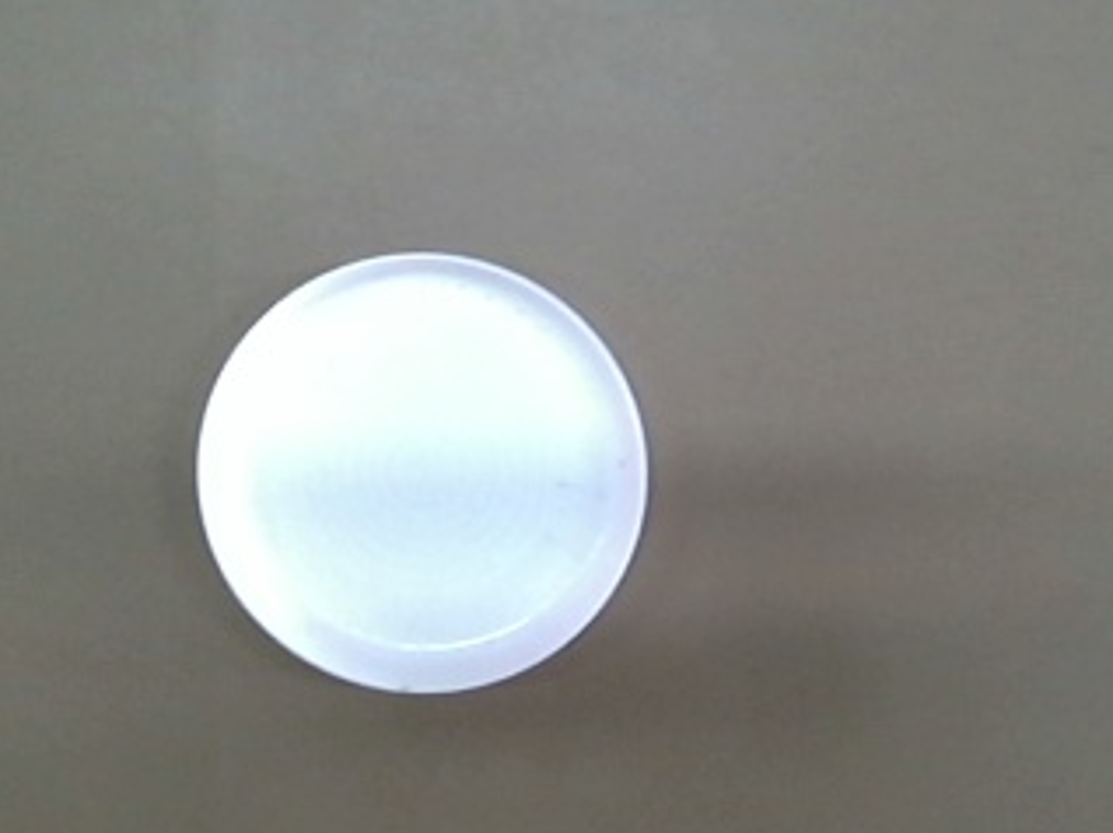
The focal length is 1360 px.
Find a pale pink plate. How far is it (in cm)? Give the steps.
Position in the image: (421, 470)
Endpoints: (265, 315), (579, 630)
Size in pixels = sqrt((579 - 265)^2 + (630 - 315)^2) = 445 px
True size ≈ 18.5 cm
Depth = focal length * true size / size in pixels = 1360 * 18.5 / 445 = 56.5 cm
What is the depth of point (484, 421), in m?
0.573
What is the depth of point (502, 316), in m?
0.564
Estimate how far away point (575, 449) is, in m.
0.574
